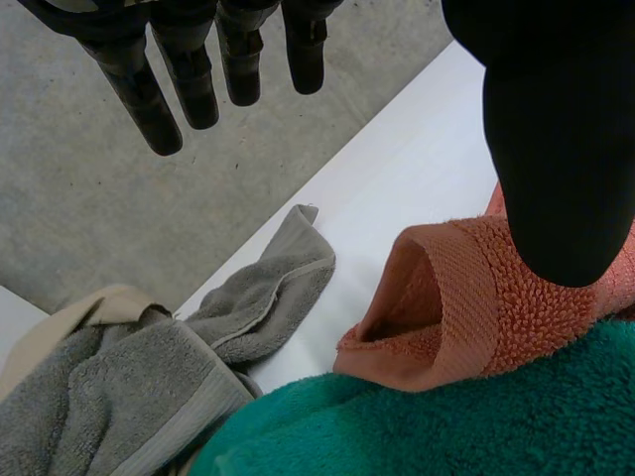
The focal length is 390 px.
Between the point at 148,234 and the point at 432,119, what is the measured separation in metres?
0.446

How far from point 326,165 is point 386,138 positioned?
0.418 ft

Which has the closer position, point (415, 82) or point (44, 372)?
point (44, 372)

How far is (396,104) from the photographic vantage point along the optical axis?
0.627m

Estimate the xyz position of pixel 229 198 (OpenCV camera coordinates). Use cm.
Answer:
(-14.2, -6.8, 62.6)

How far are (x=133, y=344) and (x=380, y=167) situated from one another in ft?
1.131

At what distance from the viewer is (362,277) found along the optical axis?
0.357m

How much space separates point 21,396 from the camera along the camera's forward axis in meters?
0.289

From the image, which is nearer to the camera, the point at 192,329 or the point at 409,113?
the point at 192,329

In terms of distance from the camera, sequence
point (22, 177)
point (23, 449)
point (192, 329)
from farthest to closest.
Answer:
1. point (22, 177)
2. point (192, 329)
3. point (23, 449)

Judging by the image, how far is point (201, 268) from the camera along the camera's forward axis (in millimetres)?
644

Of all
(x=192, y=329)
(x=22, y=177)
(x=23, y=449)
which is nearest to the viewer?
(x=23, y=449)

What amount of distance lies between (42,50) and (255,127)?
0.286 m

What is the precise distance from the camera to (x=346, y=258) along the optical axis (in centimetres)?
39.9

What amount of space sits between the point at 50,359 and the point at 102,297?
0.065 m

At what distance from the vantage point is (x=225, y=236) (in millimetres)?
642

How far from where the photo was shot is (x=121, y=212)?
57.9 cm

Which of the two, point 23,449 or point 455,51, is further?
point 455,51

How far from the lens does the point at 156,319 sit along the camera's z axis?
372 millimetres

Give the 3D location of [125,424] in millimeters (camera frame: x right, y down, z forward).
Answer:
(-143, 136, 286)

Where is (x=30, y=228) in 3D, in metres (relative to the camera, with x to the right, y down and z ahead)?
(-0.407, -0.018, 0.546)

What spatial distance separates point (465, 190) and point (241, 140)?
0.377m

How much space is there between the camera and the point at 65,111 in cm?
51.8
